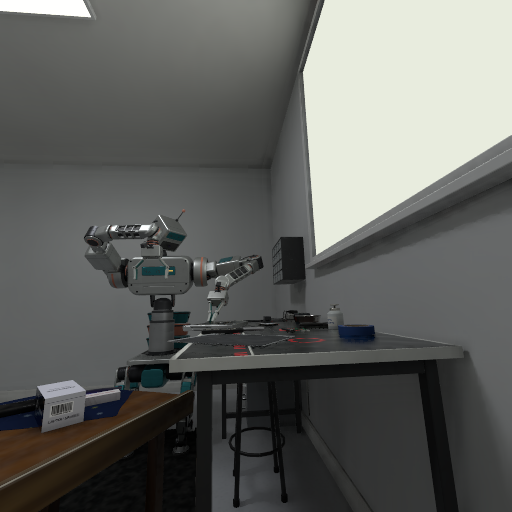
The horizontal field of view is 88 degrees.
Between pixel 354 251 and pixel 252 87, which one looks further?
pixel 252 87

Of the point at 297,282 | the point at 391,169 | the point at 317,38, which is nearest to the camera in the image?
the point at 391,169

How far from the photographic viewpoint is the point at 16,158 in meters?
2.96

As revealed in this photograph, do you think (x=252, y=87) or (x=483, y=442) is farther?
(x=252, y=87)

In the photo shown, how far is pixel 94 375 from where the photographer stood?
8.906ft

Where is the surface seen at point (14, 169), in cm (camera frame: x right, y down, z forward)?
(-278.3, -99.7, 304.4)

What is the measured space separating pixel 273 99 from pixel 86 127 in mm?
1769

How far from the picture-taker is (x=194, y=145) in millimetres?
2813

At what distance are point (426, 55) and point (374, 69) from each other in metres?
0.28

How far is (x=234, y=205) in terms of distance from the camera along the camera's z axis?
3.20 meters

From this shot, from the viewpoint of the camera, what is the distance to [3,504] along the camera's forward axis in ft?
1.55

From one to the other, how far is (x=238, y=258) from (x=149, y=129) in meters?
1.72

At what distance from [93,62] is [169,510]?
2.65 m

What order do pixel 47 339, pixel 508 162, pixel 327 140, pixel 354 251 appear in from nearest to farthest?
pixel 508 162, pixel 354 251, pixel 327 140, pixel 47 339

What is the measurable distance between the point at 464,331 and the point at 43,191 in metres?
3.90

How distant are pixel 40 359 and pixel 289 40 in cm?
359.0

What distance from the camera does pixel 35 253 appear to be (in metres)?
2.89

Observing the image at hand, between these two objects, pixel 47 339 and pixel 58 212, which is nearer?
pixel 47 339

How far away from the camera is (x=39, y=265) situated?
287.0 cm

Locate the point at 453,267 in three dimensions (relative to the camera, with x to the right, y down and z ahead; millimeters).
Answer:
(453, 26, 606)

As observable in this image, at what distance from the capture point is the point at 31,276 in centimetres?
284.1

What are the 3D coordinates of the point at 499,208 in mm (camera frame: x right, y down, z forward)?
(462, -90, 501)

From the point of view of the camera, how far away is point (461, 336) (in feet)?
1.93
